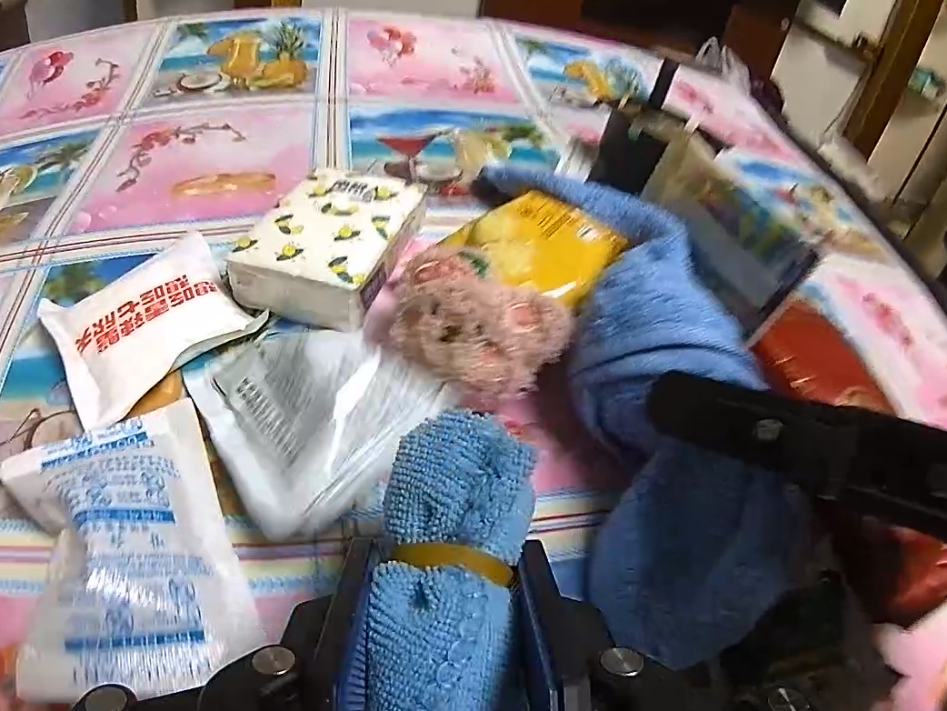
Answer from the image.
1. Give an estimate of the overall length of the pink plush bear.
5.2cm
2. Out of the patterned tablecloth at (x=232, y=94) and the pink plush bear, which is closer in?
the pink plush bear
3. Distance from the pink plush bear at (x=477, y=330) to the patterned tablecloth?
28.4cm
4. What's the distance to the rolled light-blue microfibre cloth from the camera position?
9.3cm
